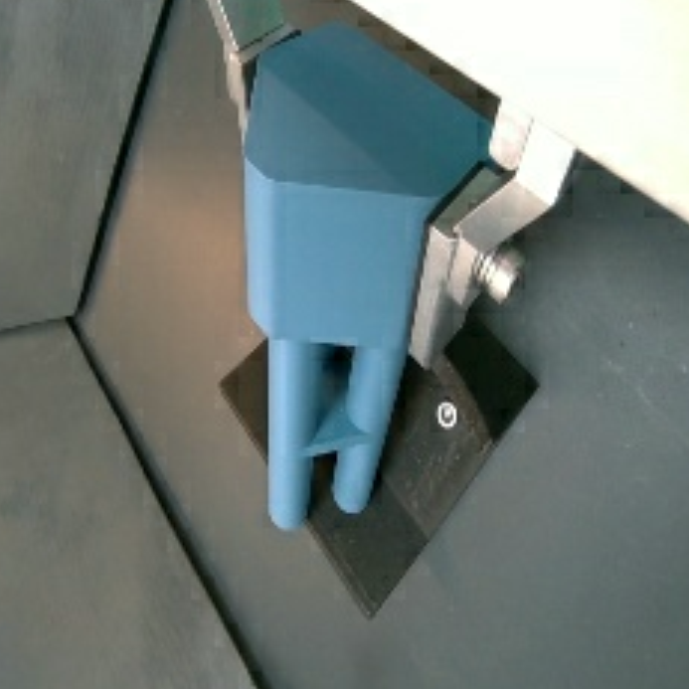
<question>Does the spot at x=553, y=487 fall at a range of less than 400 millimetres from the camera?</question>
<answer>Yep</answer>
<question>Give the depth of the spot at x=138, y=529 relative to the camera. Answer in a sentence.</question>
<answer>From the lens, the spot at x=138, y=529 is about 332 millimetres away.</answer>
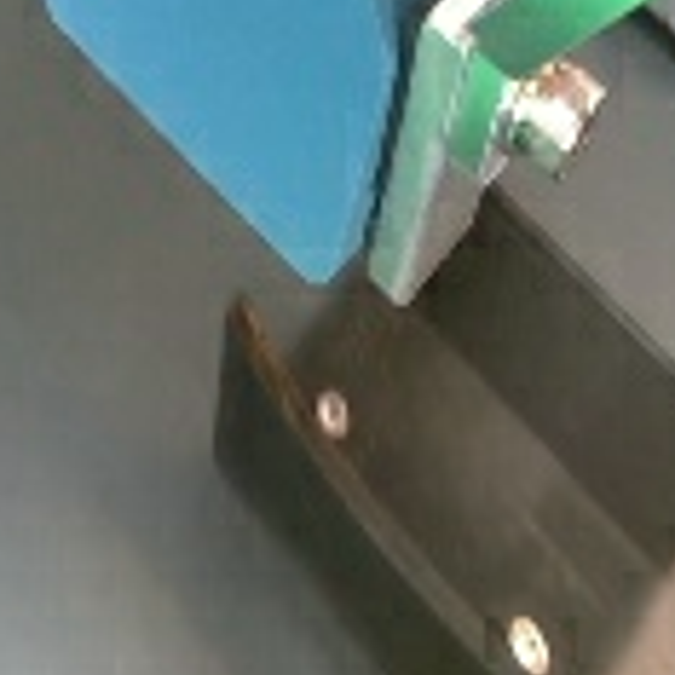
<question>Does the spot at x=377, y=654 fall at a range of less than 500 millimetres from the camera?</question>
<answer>Yep</answer>
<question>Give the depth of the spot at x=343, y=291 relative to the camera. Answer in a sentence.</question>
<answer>From the lens, the spot at x=343, y=291 is about 314 millimetres away.</answer>
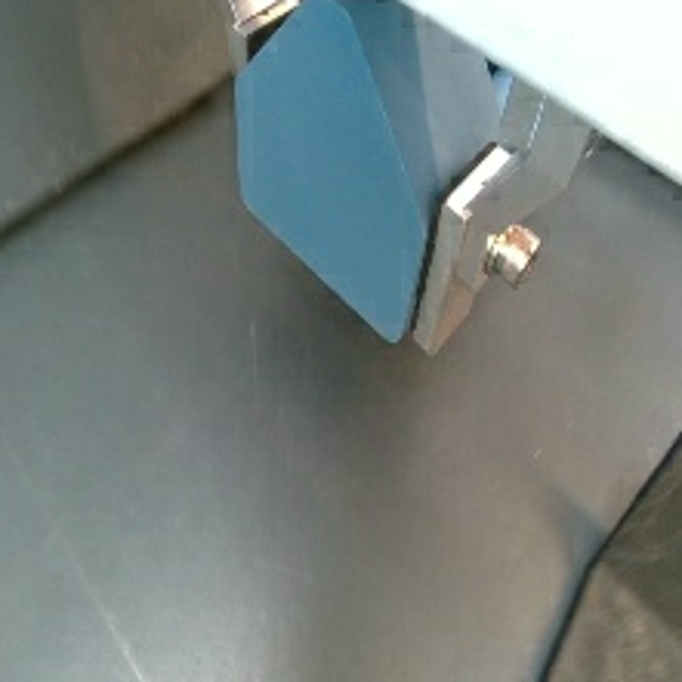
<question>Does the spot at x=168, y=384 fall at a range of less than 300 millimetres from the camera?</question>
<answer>Yep</answer>
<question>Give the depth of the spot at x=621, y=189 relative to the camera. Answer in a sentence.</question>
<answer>From the lens, the spot at x=621, y=189 is about 222 millimetres away.</answer>
